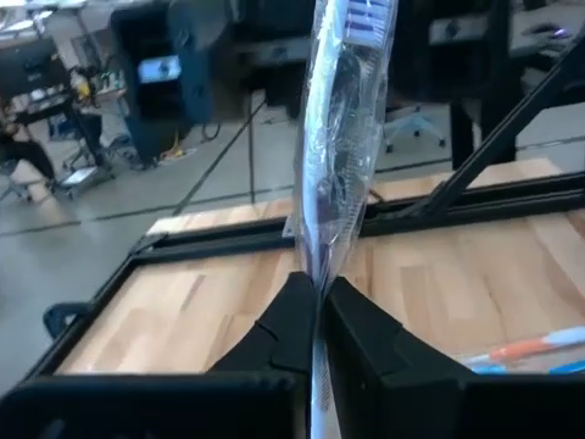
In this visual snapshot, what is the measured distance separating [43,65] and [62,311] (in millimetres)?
3236

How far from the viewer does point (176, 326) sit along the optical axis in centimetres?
53.1

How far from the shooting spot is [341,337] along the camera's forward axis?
3.10 inches

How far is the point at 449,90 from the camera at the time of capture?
0.197 meters

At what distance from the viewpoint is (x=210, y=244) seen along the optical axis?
2.258 ft

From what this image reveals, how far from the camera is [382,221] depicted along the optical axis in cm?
61.9

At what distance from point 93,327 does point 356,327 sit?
1.943 ft

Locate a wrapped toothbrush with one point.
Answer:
(336,145)

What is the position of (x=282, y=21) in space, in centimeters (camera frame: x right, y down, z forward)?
(-0.5, -9.7, 19.3)

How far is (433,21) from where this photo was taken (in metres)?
0.185

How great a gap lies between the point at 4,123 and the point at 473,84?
3.860 metres

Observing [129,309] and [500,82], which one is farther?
[129,309]

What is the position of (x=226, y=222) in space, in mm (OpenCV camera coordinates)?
(-128, 6, 754)

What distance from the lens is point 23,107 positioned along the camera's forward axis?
10.050 feet

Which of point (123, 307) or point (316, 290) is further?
point (123, 307)

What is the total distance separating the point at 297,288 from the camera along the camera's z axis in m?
0.096

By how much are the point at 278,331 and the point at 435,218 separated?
1.895ft

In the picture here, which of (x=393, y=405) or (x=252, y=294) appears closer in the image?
(x=393, y=405)
